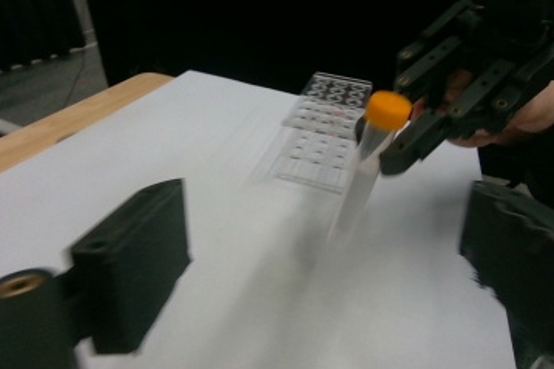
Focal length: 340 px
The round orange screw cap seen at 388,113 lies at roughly 16.2 centimeters from the camera.
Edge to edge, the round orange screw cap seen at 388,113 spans 2.1 centimeters.
